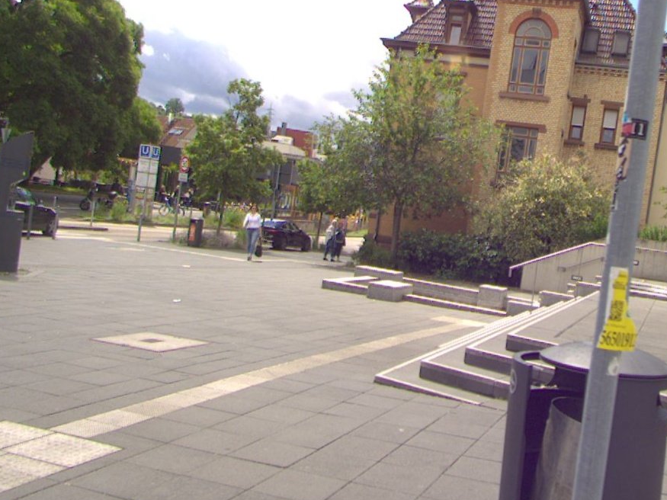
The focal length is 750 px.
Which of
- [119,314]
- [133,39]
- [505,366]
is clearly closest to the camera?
[505,366]

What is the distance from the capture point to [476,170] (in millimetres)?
28165

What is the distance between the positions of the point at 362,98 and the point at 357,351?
64.3 ft

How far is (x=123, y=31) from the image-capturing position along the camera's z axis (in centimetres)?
4738

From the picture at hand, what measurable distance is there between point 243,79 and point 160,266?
52.1 feet

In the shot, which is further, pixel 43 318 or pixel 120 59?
pixel 120 59

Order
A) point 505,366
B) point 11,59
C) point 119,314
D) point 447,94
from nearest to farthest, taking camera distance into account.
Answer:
point 505,366, point 119,314, point 447,94, point 11,59

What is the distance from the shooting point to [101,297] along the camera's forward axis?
36.8 feet

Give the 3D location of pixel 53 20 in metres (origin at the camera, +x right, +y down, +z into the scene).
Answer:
(-14.43, -11.64, 42.18)

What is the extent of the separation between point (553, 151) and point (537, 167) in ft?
11.2

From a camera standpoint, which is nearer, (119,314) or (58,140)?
(119,314)

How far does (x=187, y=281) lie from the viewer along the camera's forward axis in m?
15.1

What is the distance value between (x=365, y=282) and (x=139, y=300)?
25.3 ft

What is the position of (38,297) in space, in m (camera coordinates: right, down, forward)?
(-3.80, 0.60, 10.59)

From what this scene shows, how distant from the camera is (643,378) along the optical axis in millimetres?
6196

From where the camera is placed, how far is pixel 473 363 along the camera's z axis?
6.90m

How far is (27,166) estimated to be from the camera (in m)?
13.1

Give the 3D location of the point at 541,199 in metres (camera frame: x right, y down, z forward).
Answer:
(6.81, -1.59, 23.83)

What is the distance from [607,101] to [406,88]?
26.8 ft

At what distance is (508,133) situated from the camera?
27858 millimetres

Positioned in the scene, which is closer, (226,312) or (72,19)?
(226,312)

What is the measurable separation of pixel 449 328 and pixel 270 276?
7986mm

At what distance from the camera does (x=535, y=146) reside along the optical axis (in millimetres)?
27402
